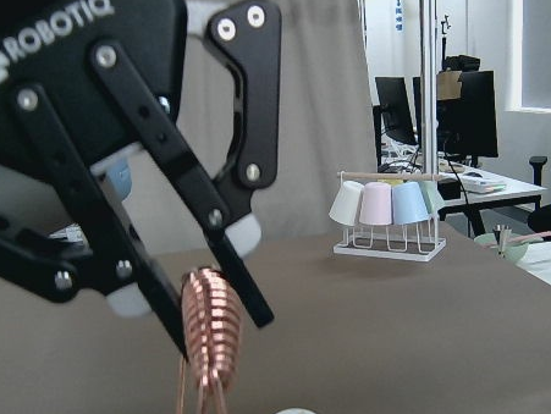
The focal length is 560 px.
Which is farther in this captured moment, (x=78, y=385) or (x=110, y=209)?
(x=78, y=385)

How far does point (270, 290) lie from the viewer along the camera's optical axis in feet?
3.662

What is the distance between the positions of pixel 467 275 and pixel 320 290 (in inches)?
11.36

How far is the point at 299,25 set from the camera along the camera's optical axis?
6.450 feet

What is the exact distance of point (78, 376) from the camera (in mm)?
838

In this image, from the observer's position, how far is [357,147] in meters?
2.055

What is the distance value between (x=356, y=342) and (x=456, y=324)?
6.64 inches

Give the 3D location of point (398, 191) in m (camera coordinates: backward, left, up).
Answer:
(-1.186, -0.260, 0.033)

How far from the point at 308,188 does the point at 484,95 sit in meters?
0.748

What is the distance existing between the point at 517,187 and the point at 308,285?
4.845ft

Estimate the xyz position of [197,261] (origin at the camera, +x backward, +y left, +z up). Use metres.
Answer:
(-1.341, 0.185, -0.131)

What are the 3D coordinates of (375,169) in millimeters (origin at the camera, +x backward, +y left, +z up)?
(-2081, -370, 139)

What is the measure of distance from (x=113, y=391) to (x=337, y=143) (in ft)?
4.671

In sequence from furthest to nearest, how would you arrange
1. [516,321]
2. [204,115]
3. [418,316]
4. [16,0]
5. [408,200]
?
[204,115] → [408,200] → [418,316] → [516,321] → [16,0]

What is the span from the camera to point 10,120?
0.586ft

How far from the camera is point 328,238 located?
1441 millimetres

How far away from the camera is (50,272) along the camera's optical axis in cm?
18.7

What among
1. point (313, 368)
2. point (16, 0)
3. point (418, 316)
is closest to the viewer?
point (16, 0)

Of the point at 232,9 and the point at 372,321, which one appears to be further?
the point at 372,321

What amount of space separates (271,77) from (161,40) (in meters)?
0.037

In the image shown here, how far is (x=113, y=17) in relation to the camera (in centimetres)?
17.9

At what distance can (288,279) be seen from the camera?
1170 mm

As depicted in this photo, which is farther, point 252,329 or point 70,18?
point 252,329
